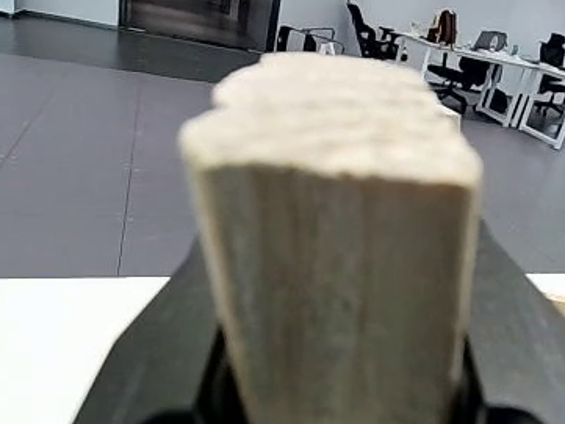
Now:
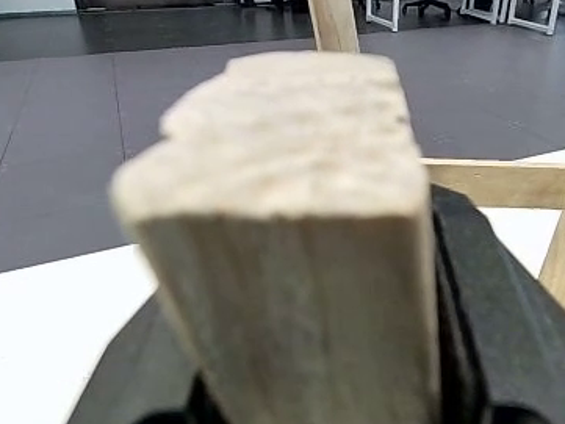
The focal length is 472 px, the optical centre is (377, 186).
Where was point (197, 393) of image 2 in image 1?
on the gripper
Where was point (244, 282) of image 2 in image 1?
on the gripper
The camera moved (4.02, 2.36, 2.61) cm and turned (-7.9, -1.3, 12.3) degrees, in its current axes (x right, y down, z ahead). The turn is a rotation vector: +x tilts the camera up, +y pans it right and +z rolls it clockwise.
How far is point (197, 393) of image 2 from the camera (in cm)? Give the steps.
In image 1: it moves with the camera, so can't triangulate
Estimated depth ≈ 5.5 cm
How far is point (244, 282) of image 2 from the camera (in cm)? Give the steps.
In image 1: it moves with the camera, so can't triangulate
Estimated depth ≈ 4.8 cm
